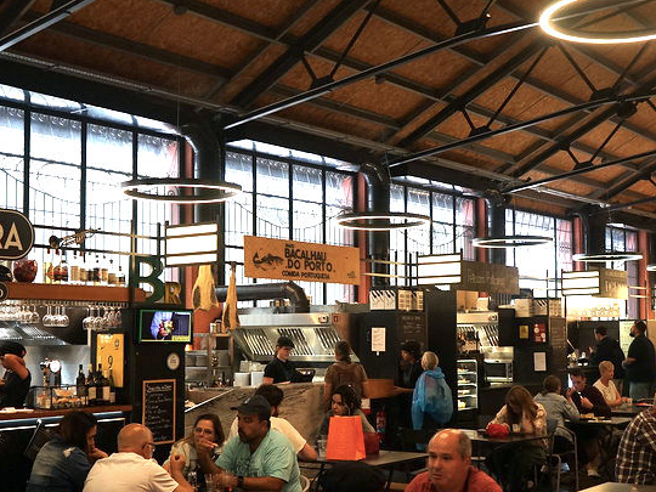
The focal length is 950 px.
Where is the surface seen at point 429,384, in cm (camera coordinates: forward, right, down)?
(1000, 108, 147)

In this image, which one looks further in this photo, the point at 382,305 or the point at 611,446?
the point at 382,305

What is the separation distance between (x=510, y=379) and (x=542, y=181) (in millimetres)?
5502

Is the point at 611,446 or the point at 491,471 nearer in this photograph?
the point at 491,471

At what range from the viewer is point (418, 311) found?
12489mm

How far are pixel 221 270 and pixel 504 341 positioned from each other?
15.1 feet

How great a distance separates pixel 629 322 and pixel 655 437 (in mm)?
16356

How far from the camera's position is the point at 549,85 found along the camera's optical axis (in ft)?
55.9

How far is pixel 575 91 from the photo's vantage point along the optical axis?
17698 mm

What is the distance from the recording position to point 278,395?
265 inches

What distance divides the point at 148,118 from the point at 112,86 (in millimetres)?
1028

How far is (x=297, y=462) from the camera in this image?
5.90 metres

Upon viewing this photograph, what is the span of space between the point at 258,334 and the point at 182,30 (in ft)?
15.0

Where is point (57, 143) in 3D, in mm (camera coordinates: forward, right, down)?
(13471, -3785, -1426)

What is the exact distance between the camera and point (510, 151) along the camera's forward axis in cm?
1951

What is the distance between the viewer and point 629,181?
74.8ft

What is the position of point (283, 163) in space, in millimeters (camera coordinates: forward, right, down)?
(16800, -776, -1451)

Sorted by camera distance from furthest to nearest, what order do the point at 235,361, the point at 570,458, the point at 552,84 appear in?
the point at 552,84
the point at 235,361
the point at 570,458

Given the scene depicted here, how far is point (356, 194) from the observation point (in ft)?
59.8

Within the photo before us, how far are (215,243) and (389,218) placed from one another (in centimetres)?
296

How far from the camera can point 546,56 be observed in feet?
53.1

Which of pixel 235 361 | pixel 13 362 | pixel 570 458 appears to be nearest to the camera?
pixel 13 362

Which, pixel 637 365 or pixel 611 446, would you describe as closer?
pixel 611 446
